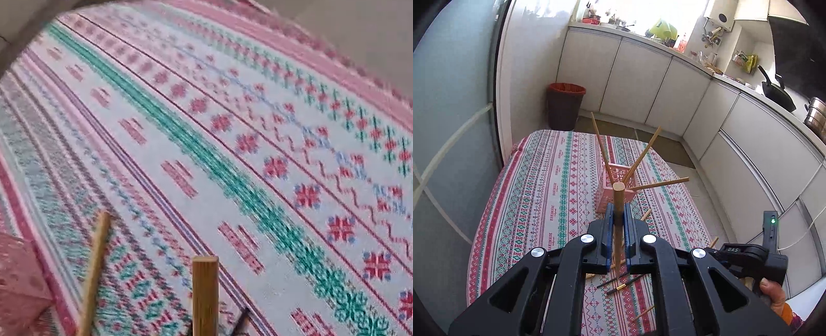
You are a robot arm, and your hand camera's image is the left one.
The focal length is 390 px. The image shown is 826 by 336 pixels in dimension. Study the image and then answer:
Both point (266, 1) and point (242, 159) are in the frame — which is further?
point (266, 1)

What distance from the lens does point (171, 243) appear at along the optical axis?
0.259 m

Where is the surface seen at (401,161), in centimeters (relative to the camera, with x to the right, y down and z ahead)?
(11.1, -0.9, 20.9)

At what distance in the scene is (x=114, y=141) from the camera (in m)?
0.333

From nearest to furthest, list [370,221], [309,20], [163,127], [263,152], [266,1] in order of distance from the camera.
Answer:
[370,221] < [263,152] < [163,127] < [309,20] < [266,1]

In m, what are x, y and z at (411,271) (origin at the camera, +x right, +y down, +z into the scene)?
(0.107, 0.048, 0.180)

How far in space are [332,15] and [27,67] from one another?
49.8cm

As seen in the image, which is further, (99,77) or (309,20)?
(309,20)

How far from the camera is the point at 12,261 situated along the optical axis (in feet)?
0.935

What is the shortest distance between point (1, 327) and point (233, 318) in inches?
7.82

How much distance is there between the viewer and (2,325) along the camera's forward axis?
27.3cm

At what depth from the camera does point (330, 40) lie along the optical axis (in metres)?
0.621

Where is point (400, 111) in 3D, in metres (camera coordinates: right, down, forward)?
(0.119, -0.041, 0.224)

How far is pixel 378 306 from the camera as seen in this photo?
180 mm

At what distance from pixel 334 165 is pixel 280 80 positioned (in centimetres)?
8.1

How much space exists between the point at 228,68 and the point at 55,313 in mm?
238

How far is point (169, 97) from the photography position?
0.323 m

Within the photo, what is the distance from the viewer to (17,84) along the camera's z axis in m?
0.471

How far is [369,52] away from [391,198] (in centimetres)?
45.1

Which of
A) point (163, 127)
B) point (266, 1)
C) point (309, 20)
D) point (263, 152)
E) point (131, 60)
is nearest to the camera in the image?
point (263, 152)

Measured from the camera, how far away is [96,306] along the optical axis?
26.6 centimetres

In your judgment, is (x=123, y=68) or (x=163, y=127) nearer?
(x=163, y=127)

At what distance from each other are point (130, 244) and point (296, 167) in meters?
0.128
